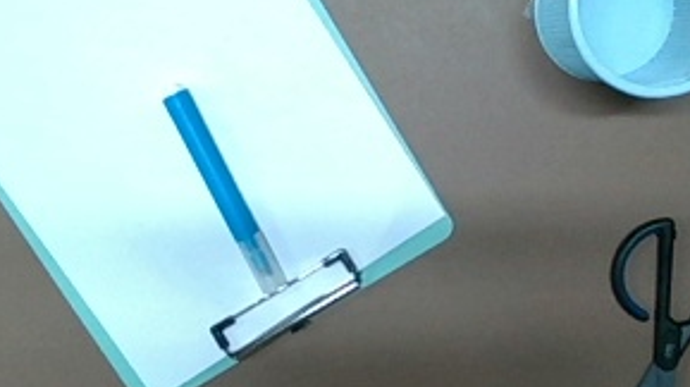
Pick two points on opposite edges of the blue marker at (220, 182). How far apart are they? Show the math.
Actual size ~ 12.8 cm
Edge pixels: (174, 95), (276, 289)
Size in the image = sqrt((276 - 174)**2 + (289 - 95)**2) = 219 px
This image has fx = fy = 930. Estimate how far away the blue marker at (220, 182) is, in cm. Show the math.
Depth = focal length * actual size / size in the image = 930 * 12.8 / 219 = 54.4 cm
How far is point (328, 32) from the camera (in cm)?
53.1
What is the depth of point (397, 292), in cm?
56.0
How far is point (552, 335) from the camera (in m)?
0.566
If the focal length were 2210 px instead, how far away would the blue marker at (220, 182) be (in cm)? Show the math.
Depth = focal length * actual size / size in the image = 2210 * 12.8 / 219 = 129.2 cm
